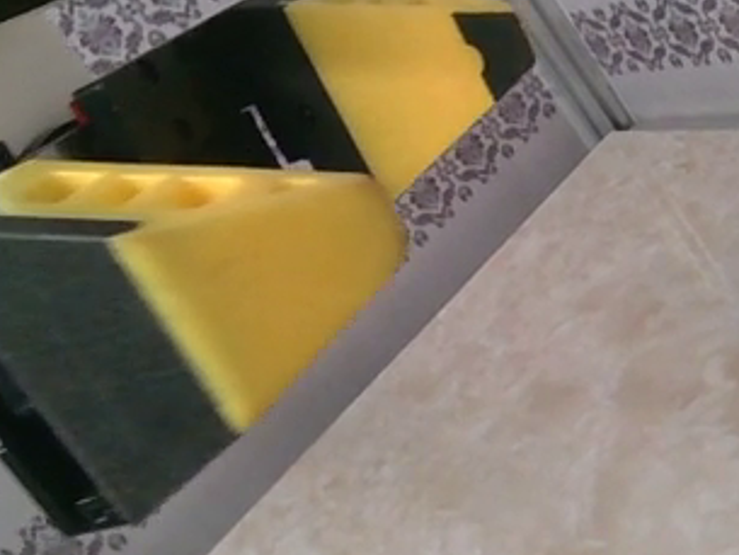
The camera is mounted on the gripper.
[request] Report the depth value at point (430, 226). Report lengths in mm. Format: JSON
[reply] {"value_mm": 867}
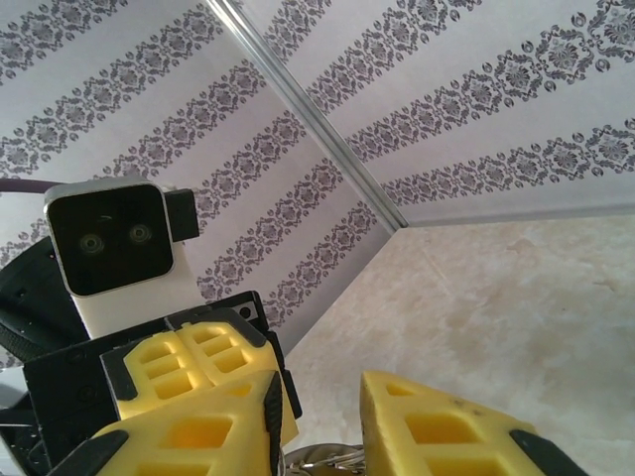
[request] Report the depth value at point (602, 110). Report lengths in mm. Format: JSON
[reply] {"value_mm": 446}
